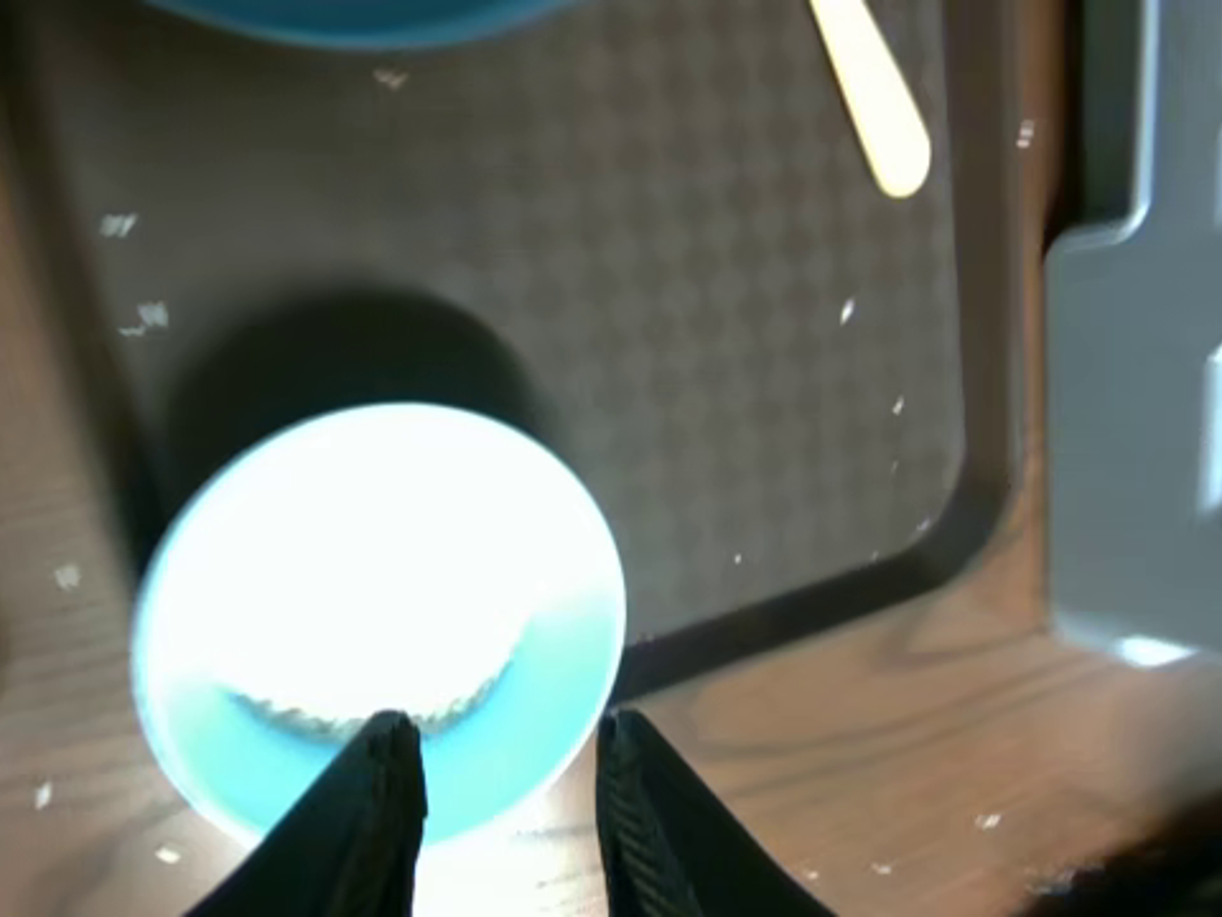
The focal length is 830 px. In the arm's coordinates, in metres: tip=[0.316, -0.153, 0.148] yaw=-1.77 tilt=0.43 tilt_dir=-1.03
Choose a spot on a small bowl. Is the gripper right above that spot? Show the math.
Small bowl: pixel (243, 765)
Spot straight below the gripper: (328, 495)
Offset right in the image ≈ -0.027 m
Offset up in the image ≈ -0.070 m
Image right, in the arm's axes = (cos(yaw), sin(yaw)) = (cos(-1.77), sin(-1.77)) = (-0.198, -0.980)
Image up, in the arm's axes = (-sin(yaw), cos(yaw)) = (0.980, -0.198)
Move = offset right × image right + offset up × image up = -0.027 × (-0.198, -0.980) + (-0.070) × (0.980, -0.198) = (-0.063, 0.040) m
New position = tip + move = (0.316, -0.153) + (-0.063, 0.040) = (0.253, -0.113) m
Distance to move = √((-0.063)² + 0.040²) = 0.075 m
Lined up (within 0.02 m)? 0.075 ≥ 0.02, so no
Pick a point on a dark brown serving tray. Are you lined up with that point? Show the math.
Dark brown serving tray: pixel (548, 227)
Spot straight below the gripper: (328, 495)
Offset right in the image ≈ 0.065 m
Offset up in the image ≈ 0.075 m
Image right, in the arm's axes = (cos(yaw), sin(yaw)) = (cos(-1.77), sin(-1.77)) = (-0.198, -0.980)
Image up, in the arm's axes = (-sin(yaw), cos(yaw)) = (0.980, -0.198)
Move = offset right × image right + offset up × image up = 0.065 × (-0.198, -0.980) + 0.075 × (0.980, -0.198) = (0.061, -0.079) m
New position = tip + move = (0.316, -0.153) + (0.061, -0.079) = (0.377, -0.232) m
Distance to move = √(0.061² + (-0.079)²) = 0.100 m
Lined up (within 0.02 m)? 0.100 ≥ 0.02, so no
